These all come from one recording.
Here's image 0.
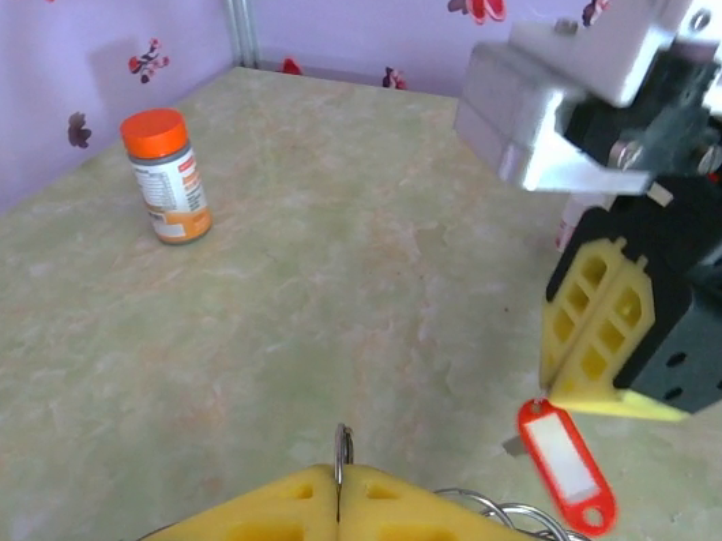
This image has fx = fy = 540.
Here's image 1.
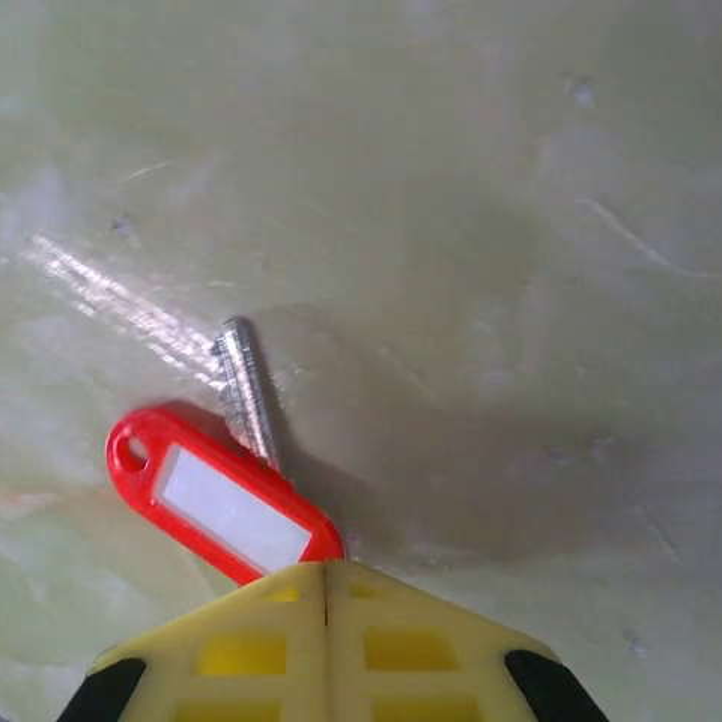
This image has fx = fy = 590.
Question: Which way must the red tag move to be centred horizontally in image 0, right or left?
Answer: left

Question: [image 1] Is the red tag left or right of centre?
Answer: left

